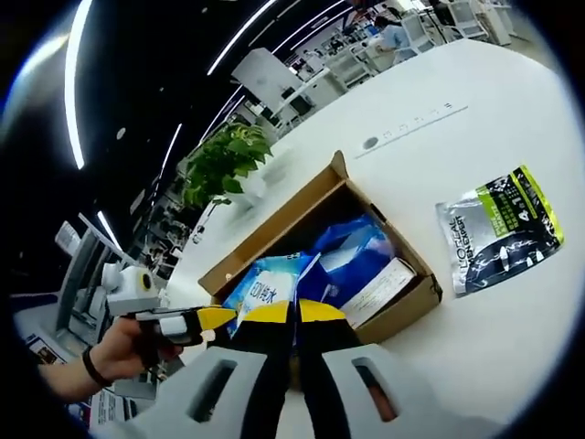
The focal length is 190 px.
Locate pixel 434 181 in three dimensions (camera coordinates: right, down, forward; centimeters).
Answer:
(20.2, -4.9, 21.9)

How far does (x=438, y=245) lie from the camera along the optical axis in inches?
6.82

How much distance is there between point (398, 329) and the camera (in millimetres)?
145

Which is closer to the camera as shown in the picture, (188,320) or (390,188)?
(188,320)

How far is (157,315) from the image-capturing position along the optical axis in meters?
0.17

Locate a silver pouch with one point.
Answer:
(498, 229)

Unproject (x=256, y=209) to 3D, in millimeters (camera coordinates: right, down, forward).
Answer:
(-127, -20, 655)

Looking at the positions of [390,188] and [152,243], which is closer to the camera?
[390,188]

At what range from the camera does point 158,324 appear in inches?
6.13

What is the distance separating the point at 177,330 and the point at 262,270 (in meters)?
0.13

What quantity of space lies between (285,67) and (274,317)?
19.944 ft

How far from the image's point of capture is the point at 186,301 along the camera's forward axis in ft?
2.21

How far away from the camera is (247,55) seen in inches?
153.87

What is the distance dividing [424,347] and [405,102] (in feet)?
1.70

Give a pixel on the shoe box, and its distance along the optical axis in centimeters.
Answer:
[402, 305], 11.0 centimeters

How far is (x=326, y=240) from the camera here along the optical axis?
0.731 ft

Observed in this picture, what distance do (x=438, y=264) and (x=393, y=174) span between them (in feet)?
0.59

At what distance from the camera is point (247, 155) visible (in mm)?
582

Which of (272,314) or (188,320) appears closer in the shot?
(272,314)
